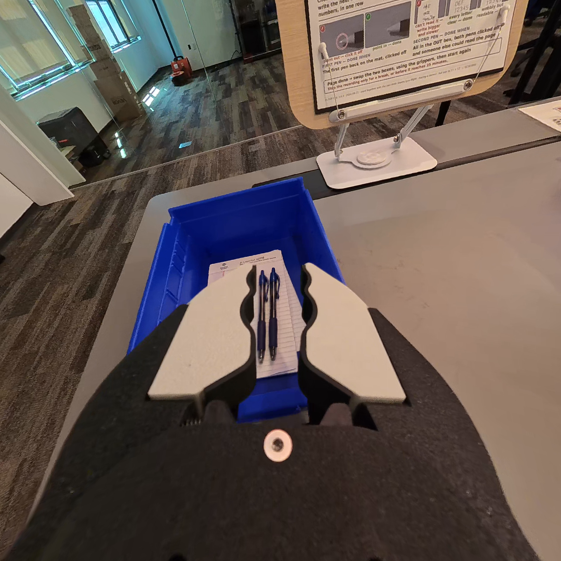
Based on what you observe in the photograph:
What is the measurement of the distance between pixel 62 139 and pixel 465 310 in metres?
4.08

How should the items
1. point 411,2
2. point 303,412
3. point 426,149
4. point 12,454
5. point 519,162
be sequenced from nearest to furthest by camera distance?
point 303,412
point 411,2
point 519,162
point 426,149
point 12,454

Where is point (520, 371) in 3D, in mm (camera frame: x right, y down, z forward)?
(246, 94, 241)

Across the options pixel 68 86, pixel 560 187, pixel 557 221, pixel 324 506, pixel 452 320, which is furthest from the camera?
pixel 68 86

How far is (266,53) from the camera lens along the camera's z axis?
499.5cm

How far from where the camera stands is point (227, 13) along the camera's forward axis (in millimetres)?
4789

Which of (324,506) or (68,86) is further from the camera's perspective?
(68,86)

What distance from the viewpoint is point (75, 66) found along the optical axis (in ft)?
12.01

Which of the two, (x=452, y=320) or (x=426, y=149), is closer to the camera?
(x=452, y=320)

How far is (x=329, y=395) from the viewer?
0.07 metres

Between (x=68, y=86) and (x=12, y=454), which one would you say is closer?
(x=12, y=454)

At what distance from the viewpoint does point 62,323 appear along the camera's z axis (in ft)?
4.64

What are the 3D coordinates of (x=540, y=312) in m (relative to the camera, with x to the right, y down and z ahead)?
(0.302, 0.037, 0.273)

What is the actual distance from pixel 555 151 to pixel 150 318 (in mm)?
735

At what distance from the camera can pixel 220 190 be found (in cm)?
57.6

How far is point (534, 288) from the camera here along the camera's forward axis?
0.29 metres

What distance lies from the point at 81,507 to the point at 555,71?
303.9 centimetres

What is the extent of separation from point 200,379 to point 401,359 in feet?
0.20

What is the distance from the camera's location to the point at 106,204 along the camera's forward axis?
2.31m

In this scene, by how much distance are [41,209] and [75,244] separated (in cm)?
115.5

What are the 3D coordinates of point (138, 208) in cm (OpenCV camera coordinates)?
(-128.1, -64.8, 211.7)

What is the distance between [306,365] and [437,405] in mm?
35

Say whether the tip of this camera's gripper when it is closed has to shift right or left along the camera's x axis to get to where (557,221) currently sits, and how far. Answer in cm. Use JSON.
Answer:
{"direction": "right", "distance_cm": 40.7}

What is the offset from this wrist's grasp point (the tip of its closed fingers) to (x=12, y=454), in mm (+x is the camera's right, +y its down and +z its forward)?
(-1139, 749, 858)

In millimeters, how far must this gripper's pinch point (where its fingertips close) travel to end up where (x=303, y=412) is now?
189

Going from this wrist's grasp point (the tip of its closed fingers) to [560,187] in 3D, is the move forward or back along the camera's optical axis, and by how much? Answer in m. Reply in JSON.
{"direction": "forward", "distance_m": 0.238}

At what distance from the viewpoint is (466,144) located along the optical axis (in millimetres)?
508
